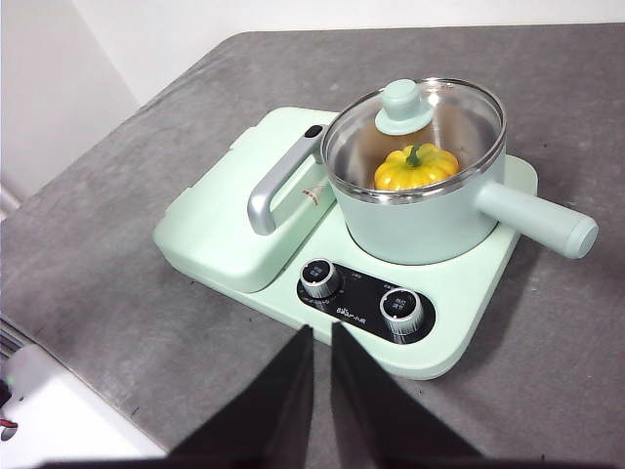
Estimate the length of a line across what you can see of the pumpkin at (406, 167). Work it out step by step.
Real size ≈ 7.6 cm
Endpoints: (375, 171), (458, 161)
Size in pixels = √((458 − 375)² + (171 − 161)²) = 84 px
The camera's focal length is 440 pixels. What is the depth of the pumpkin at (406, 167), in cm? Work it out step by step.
Distance = focal length × real size / size in pixels = 440 × 7.6 / 84 = 39.8 cm
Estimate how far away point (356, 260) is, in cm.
42.2
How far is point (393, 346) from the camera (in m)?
0.35
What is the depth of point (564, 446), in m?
0.32
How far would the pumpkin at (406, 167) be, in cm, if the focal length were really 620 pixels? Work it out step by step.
Distance = focal length × real size / size in pixels = 620 × 7.6 / 84 = 56.1 cm
